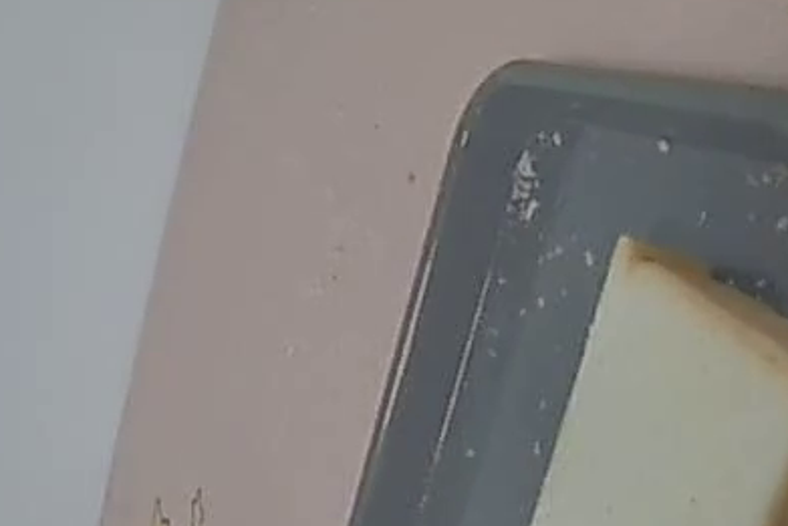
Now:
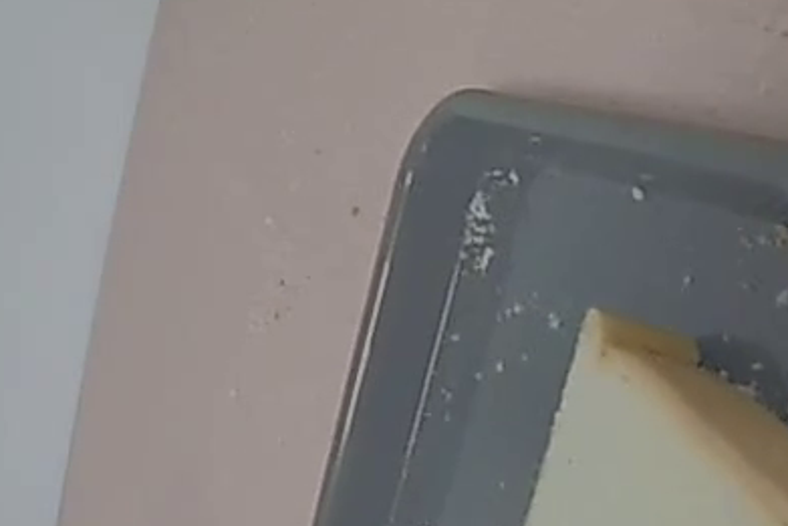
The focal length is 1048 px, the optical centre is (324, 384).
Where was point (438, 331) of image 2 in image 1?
[486, 275]
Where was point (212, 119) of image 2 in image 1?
[273, 103]
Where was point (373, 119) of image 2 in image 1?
[430, 94]
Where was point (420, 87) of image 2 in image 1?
[473, 62]
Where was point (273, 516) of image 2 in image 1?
[326, 459]
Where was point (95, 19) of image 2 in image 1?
[160, 10]
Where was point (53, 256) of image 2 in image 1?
[112, 235]
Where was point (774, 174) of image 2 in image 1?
[772, 116]
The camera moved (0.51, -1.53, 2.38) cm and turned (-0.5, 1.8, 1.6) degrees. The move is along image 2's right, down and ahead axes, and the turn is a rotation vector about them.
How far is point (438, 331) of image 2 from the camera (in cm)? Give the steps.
Same point in image 1: (486, 275)
Lens distortion: small
Corrected for the turn = (486, 275) rotated by (0.5, -1.8, -1.6) degrees = (449, 262)
Disparity in y = 262 − 331 = -69 px
Pixels from centre = 262 − 384 = -122 px
Depth = (focal length × move down − pixels from centre × move ahead) / disparity = (1048 × (-1.53) − (-122) × 2.38) / (-69) = (-1603.44 − (-290.36)) / (-69) = -1313.08 / (-69) = 19.0 cm
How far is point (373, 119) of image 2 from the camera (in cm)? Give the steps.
Same point in image 1: (430, 94)
Lens distortion: small
Corrected for the turn = (430, 94) rotated by (0.5, -1.8, -1.6) degrees = (389, 82)
Disparity in y = 82 − 119 = -37 px
Pixels from centre = 82 − 384 = -302 px
Depth = (focal length × move down − pixels from centre × move ahead) / disparity = (1048 × (-1.53) − (-302) × 2.38) / (-37) = (-1603.44 − (-718.76)) / (-37) = -884.68 / (-37) = 23.9 cm
